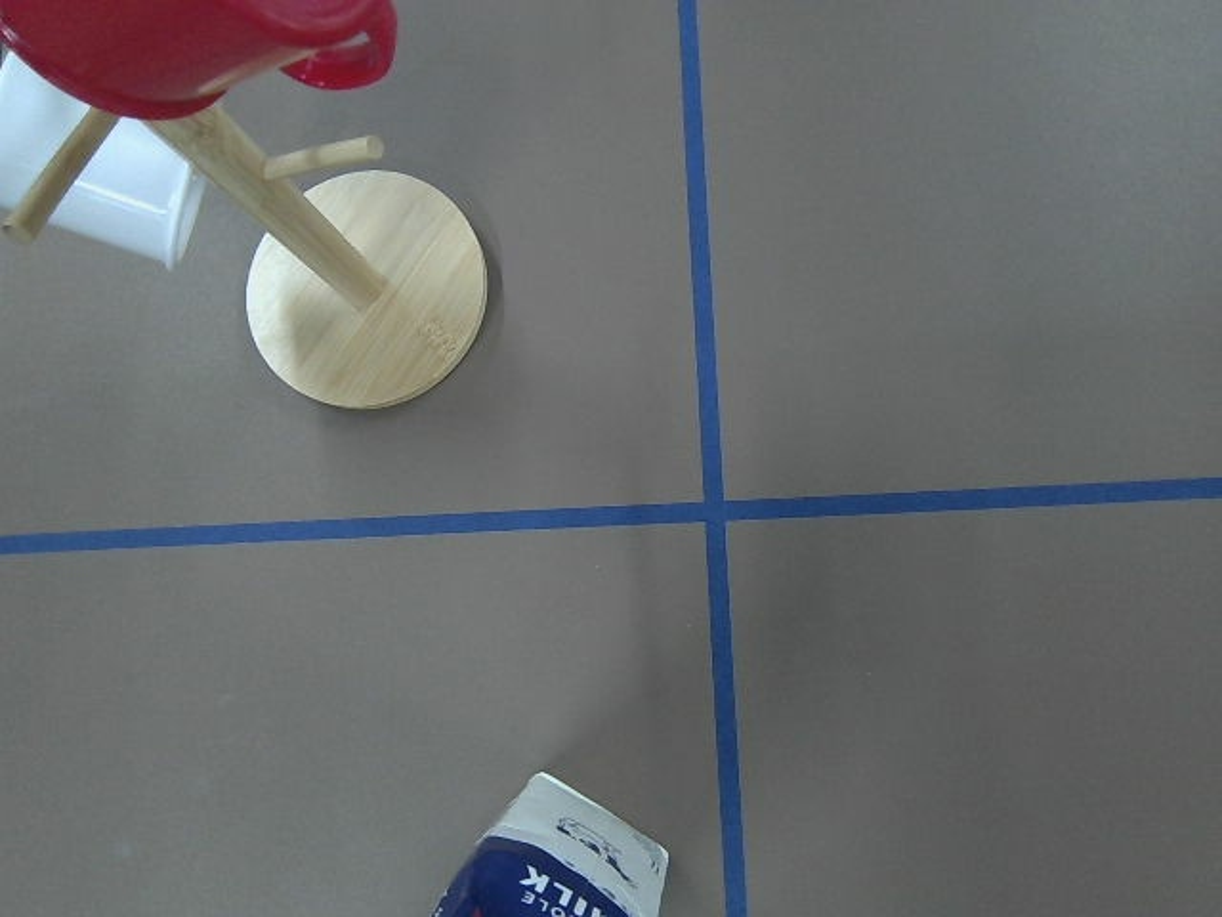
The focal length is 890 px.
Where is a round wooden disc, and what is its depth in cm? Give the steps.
Location: (379, 354)
Edge pixels: (285, 379), (454, 203)
Size in the image = √((454 - 285)² + (379 - 203)²) = 244 px
Physical size ≈ 12.6 cm
Distance from the camera = focal length · physical size / size in the image = 890 · 12.6 / 244 = 46.0 cm
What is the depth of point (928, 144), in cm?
45.9
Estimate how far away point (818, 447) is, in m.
0.442
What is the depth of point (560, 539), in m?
0.446
